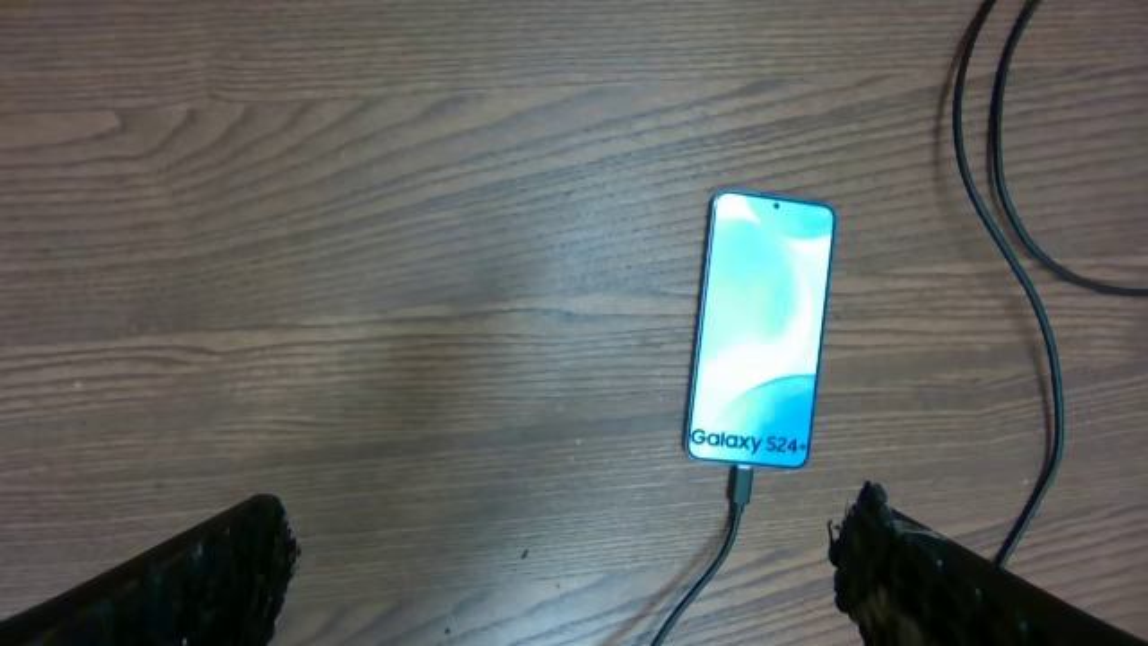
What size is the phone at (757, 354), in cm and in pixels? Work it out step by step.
Actual span ≈ 15.6 cm
Edges: (745, 463), (775, 197)
Apparent span = √((775 − 745)² + (463 − 197)²) = 268 px
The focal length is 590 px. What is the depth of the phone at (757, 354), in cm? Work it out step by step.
Distance from the camera = focal length × actual span ÷ apparent span = 590 × 15.6 ÷ 268 = 34.3 cm
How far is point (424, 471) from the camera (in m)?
0.330
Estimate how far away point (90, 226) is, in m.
0.312
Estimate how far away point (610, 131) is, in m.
0.339
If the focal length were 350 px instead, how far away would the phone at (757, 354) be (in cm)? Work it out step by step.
Distance from the camera = focal length × actual span ÷ apparent span = 350 × 15.6 ÷ 268 = 20.4 cm
